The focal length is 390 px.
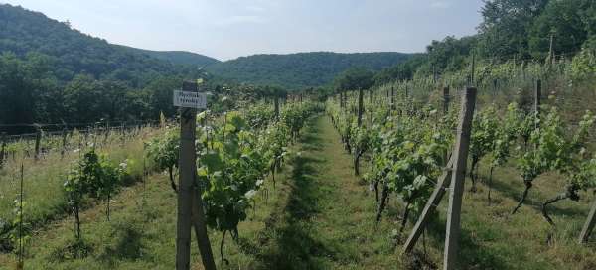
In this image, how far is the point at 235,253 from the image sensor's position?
479 centimetres

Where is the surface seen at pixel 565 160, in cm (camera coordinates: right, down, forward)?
(384, 36, 557)

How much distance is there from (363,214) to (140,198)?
431 centimetres

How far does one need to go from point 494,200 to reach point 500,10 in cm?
5227

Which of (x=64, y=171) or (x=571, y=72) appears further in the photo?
(x=571, y=72)

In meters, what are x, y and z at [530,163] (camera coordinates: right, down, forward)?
(3.57, 0.43, 5.95)

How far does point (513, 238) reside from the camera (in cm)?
538

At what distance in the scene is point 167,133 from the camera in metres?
7.59

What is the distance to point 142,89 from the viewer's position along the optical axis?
61.3 meters

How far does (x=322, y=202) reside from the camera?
23.5ft

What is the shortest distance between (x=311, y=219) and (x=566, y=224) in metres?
3.77

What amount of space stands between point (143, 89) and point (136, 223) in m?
58.3

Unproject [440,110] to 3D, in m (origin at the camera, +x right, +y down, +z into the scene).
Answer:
(5.64, -0.96, 15.37)

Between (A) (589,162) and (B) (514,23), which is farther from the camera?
(B) (514,23)

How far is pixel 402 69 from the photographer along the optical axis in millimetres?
77375

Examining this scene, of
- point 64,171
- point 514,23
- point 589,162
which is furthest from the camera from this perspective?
point 514,23

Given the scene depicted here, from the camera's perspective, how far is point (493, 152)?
24.3 feet

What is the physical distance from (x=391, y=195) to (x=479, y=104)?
1118cm

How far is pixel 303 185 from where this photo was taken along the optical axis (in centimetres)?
861

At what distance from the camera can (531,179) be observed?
6.02 meters

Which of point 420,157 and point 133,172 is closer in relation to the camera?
point 420,157

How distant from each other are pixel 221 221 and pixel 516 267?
11.2ft

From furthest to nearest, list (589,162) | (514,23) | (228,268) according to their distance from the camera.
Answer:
(514,23), (589,162), (228,268)
